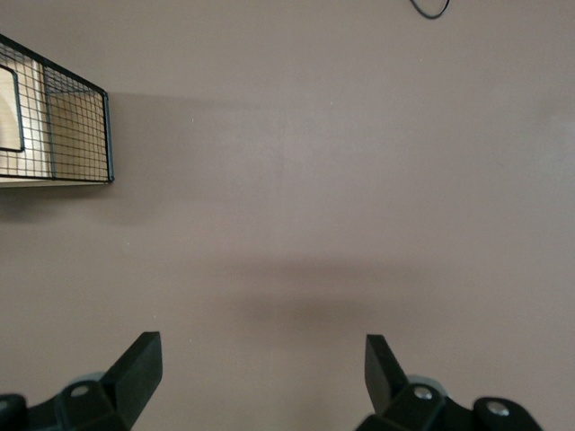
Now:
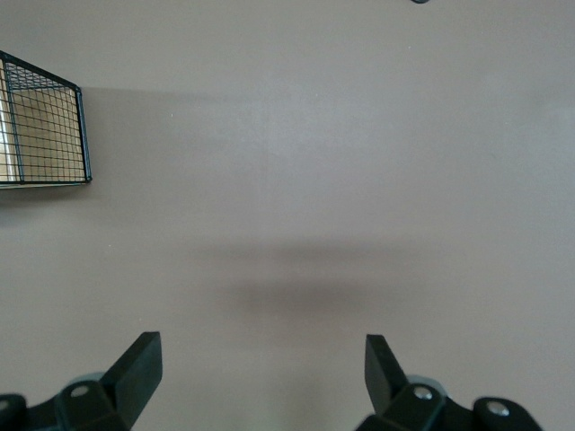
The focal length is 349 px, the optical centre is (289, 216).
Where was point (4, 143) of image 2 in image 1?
[40, 141]
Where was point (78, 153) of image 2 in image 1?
[103, 153]
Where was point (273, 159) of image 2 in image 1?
[288, 163]
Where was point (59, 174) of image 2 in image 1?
[85, 173]
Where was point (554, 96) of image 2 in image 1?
[561, 108]
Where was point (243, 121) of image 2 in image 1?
[260, 127]
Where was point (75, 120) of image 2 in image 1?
[101, 123]
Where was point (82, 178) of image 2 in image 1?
[105, 177]
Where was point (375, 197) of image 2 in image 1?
[386, 203]
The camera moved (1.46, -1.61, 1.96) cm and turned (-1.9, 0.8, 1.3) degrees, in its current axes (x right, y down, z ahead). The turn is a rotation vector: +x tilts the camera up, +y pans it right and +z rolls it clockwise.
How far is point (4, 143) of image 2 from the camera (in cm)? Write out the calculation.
Match in image 1: (40, 141)
Lens distortion: small
With the camera's turn undone = (40, 141) rotated by (1.9, -0.8, -1.3) degrees = (29, 134)
Parallax in x = 29 - 4 = 25 px
Pixels from centre = 29 - 289 = -260 px
Depth = (focal length * move right - pixels from centre * move ahead) / parallax = (349 * 1.46 - (-260) * 1.96) / 25 = (509.54 - (-509.6)) / 25 = 1019.14 / 25 = 40.8 cm
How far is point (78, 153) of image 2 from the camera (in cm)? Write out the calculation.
Match in image 1: (103, 153)
Lens distortion: small
With the camera's turn undone = (103, 153) rotated by (1.9, -0.8, -1.3) degrees = (94, 145)
Parallax in x = 94 - 78 = 16 px
Pixels from centre = 94 - 289 = -195 px
Depth = (focal length * move right - pixels from centre * move ahead) / parallax = (349 * 1.46 - (-195) * 1.96) / 16 = (509.54 - (-382.2)) / 16 = 891.74 / 16 = 55.7 cm
